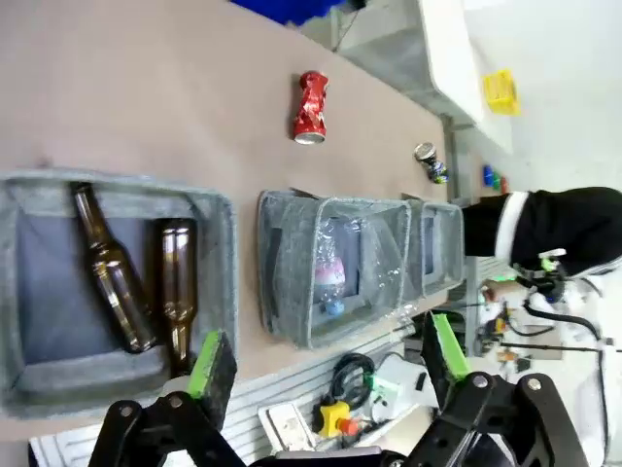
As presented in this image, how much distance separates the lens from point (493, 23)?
2.00m

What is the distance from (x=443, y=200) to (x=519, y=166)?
260.3 cm

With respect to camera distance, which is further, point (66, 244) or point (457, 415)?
point (66, 244)

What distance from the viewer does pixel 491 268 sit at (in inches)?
85.04

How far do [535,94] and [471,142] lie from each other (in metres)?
0.86

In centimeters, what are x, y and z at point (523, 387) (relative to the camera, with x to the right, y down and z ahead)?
(6.3, 4.4, 8.5)

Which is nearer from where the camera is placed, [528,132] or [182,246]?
[182,246]

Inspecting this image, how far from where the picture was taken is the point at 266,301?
513 mm

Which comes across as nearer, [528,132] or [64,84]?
[64,84]

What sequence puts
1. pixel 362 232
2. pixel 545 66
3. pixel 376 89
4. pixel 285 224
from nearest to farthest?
pixel 285 224 < pixel 362 232 < pixel 376 89 < pixel 545 66

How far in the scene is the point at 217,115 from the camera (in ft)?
1.53

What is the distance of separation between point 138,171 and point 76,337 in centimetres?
20.8

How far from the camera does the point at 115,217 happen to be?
0.36m

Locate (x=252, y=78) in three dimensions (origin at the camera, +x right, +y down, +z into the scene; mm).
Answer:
(-94, -252, 512)

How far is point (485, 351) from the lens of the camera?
207.4 cm

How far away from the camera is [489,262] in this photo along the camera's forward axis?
2113 mm

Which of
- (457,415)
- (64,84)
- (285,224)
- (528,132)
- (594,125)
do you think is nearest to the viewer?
(457,415)

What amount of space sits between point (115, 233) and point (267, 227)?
0.21 metres

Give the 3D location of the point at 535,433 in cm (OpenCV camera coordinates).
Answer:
(6.2, 5.4, 7.3)

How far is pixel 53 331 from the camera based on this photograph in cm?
30.2

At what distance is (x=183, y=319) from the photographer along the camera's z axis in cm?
38.2

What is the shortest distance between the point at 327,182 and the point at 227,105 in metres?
0.24

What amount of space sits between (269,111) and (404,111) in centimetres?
48.9
